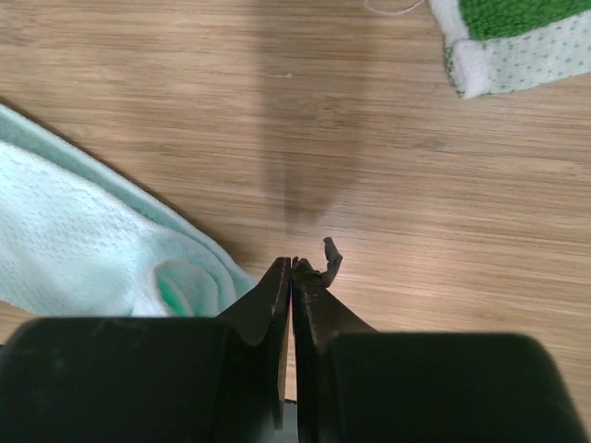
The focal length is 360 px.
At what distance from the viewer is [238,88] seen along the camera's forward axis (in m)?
0.117

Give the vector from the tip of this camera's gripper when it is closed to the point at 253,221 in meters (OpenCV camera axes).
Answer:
(-0.016, -0.018, 0.009)

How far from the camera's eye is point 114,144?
0.468 ft

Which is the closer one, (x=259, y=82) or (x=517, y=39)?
(x=517, y=39)

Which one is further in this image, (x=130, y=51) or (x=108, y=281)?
(x=108, y=281)

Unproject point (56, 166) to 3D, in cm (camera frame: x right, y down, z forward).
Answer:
(-9.9, -2.2, 14.7)

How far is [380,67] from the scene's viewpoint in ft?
0.343

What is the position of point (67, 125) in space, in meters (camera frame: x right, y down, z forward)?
(-0.090, -0.037, 0.141)

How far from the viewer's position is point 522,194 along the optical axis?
0.408 feet

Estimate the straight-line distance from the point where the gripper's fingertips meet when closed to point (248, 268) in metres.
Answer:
0.039

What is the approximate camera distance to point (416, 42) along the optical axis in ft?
0.324

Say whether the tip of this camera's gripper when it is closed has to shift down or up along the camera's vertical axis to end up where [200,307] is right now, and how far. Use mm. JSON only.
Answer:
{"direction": "down", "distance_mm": 22}

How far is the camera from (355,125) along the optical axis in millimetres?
119

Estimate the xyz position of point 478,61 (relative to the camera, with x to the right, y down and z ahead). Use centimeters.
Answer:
(4.8, -4.2, 9.4)

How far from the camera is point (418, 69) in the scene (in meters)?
0.103

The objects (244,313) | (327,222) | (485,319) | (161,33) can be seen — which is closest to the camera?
(244,313)

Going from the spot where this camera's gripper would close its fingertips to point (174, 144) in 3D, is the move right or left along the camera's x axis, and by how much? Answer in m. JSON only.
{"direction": "left", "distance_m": 0.044}

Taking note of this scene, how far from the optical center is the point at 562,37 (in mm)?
88

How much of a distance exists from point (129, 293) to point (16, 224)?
2.36 inches

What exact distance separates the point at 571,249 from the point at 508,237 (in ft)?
0.078

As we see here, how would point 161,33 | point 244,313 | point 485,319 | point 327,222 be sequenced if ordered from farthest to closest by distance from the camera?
point 485,319 > point 327,222 > point 161,33 > point 244,313

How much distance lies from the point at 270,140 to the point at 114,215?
0.267 ft

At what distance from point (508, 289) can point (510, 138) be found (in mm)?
77

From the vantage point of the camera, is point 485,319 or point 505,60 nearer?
point 505,60

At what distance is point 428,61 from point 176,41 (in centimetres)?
7.5

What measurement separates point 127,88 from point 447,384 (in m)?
0.132

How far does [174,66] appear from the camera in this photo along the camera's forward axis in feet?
0.381
